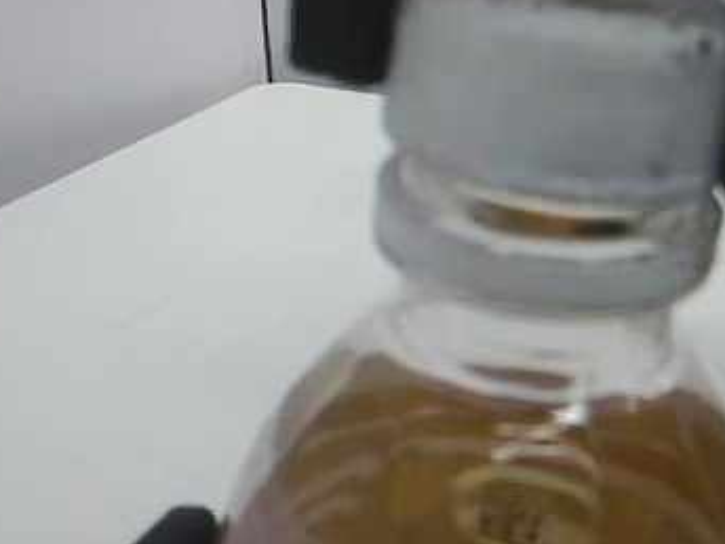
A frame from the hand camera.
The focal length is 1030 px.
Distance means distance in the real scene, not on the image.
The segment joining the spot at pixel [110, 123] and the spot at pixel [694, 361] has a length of 17.2 in.
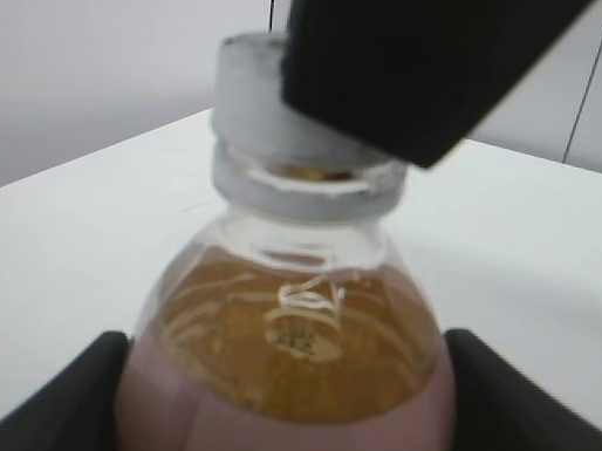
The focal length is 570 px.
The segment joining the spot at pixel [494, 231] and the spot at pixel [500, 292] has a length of 3.5 in.
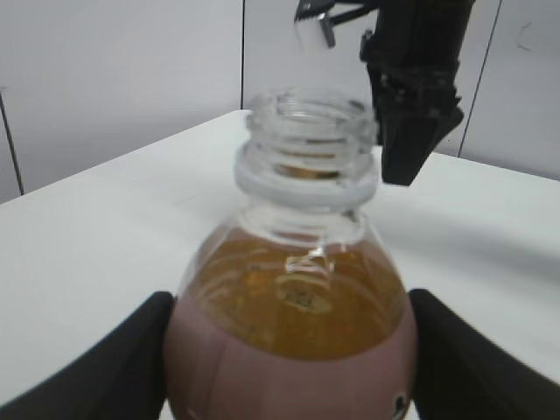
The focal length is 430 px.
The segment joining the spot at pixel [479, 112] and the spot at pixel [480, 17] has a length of 5.0 in.
